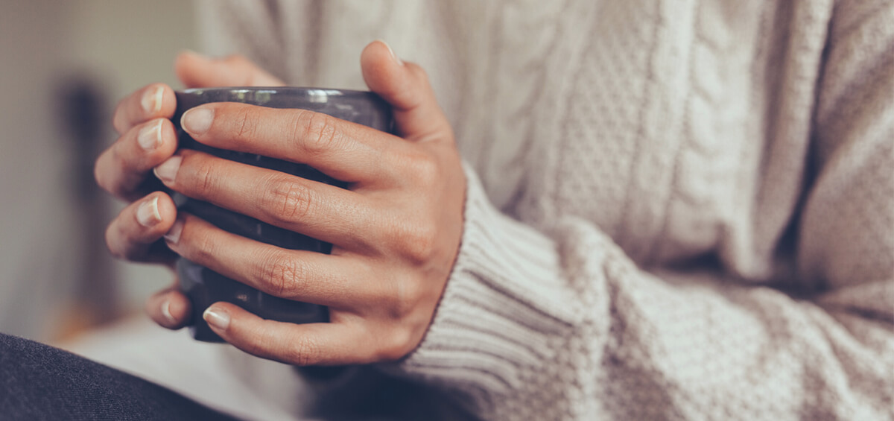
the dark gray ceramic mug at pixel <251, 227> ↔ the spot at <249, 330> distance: 3.6 centimeters.
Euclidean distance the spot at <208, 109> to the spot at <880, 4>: 28.8 centimeters.
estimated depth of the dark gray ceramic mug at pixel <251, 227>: 20.1 centimeters.
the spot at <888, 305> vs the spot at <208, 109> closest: The spot at <208, 109>.
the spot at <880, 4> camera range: 25.2 centimeters.
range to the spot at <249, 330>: 19.5 centimeters.
